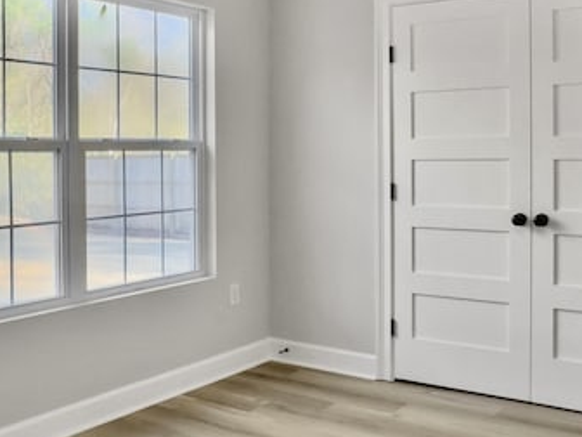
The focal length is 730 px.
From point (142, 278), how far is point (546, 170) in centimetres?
217

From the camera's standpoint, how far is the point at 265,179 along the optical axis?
463cm

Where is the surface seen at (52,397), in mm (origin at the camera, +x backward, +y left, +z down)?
(-3432, 1090, 814)

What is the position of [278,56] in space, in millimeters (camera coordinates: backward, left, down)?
(-4542, 82, -1026)

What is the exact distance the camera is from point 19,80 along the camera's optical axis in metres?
3.25

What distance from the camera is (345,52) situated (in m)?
4.27

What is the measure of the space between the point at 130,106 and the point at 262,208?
1.18 metres

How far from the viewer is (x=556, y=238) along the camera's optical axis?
368cm

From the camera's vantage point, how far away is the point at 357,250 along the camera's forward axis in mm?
4337

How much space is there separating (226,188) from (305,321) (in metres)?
0.98

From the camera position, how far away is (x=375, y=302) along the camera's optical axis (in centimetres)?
429

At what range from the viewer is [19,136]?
10.7ft

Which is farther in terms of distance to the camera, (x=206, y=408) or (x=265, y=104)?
(x=265, y=104)

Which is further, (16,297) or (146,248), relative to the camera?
(146,248)

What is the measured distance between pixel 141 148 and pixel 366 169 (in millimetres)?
1307

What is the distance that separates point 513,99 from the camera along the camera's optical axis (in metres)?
3.71

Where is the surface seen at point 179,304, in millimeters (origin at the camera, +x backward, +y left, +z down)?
(-4073, 614, 466)

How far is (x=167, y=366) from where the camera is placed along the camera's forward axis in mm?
4014

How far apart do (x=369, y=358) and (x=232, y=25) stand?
212 centimetres

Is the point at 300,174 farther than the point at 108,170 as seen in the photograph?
Yes

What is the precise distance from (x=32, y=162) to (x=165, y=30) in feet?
3.68
